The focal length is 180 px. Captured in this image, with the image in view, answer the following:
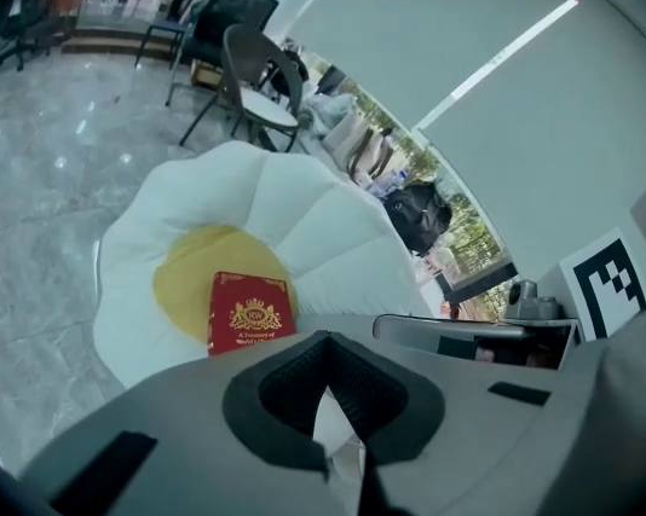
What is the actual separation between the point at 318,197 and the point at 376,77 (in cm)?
88.8

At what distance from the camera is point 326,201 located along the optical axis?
57.0 cm

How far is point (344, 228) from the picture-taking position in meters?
0.543

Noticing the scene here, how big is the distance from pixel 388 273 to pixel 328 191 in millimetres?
323

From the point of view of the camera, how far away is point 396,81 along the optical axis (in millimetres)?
683

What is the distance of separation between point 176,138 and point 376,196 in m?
1.112

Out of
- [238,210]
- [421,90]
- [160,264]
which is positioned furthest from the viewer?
[421,90]

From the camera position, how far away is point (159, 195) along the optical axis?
1.228ft

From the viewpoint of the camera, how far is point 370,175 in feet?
2.862

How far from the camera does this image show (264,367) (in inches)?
2.84

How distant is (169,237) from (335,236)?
0.462 m

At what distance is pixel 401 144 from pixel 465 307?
1.112 m

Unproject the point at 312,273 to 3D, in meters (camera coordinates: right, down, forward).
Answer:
(-0.031, 0.048, 0.558)

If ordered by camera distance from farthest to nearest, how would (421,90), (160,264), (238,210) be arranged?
1. (421,90)
2. (238,210)
3. (160,264)

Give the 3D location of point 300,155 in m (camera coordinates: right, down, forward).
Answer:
(-0.077, -0.348, 0.561)

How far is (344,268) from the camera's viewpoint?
20.47 inches

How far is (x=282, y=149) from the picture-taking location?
1.045 m

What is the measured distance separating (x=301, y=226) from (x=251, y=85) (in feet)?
2.851

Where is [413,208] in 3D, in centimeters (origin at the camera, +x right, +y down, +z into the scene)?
(42.6, -22.9, 78.9)

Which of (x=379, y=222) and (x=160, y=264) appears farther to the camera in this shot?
(x=379, y=222)

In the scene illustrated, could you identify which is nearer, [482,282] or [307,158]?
[307,158]

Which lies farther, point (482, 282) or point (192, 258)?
point (482, 282)

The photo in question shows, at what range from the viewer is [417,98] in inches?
25.99
